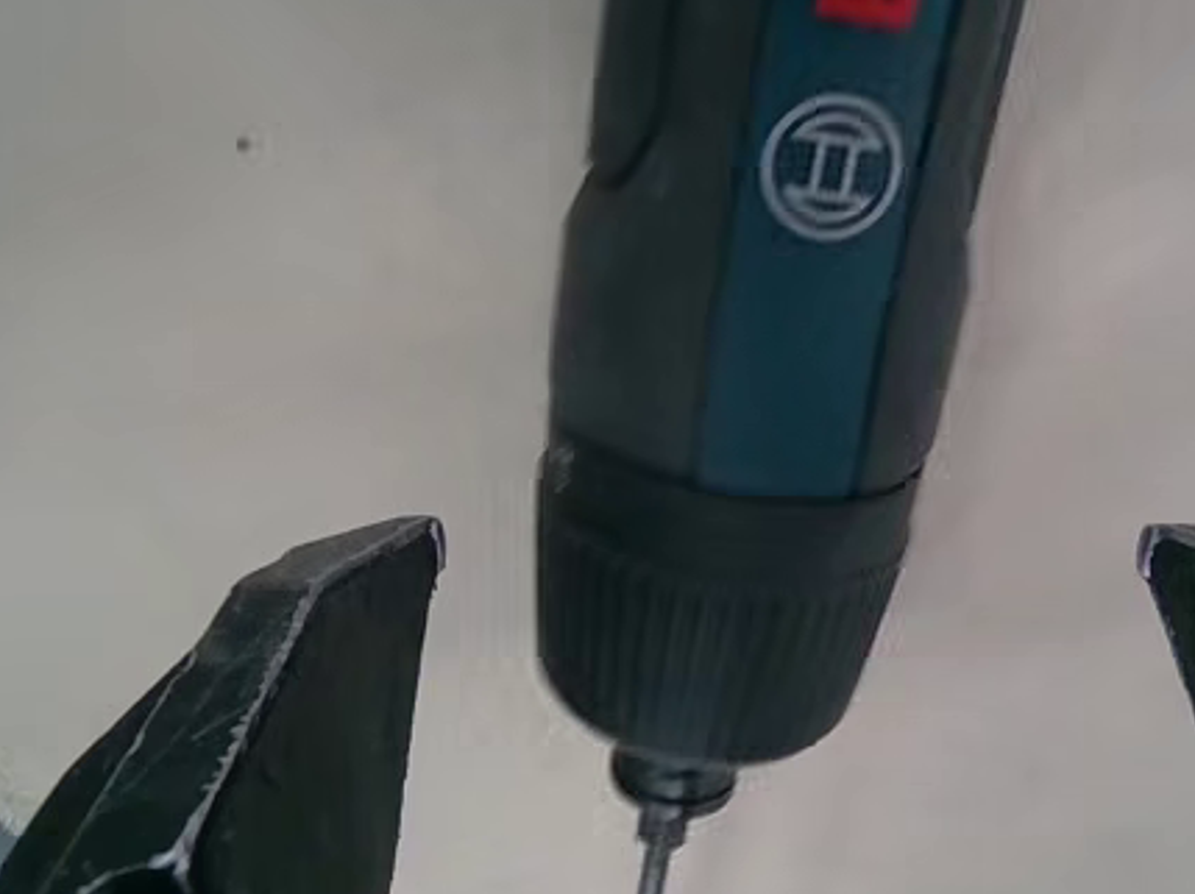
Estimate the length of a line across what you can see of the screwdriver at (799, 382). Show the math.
Real size ≈ 3.5 cm
Edge pixels: (553, 345), (939, 403)
Size in pixels = √((939 - 553)² + (403 - 345)²) = 390 px
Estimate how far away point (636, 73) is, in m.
0.09
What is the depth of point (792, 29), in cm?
8.5
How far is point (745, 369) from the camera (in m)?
0.09
